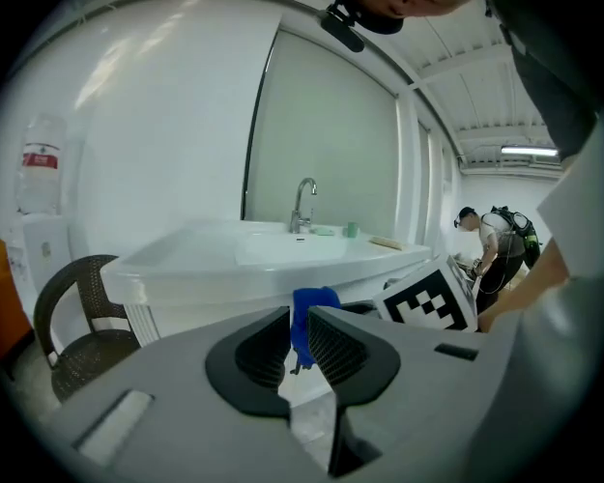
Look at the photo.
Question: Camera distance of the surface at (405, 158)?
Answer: about 131.7 centimeters

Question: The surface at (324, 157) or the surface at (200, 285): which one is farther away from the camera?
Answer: the surface at (324, 157)

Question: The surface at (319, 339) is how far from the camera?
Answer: about 9.4 centimeters

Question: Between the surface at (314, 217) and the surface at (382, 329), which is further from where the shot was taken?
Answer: the surface at (314, 217)

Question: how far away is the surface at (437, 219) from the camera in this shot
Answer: about 187.5 centimeters

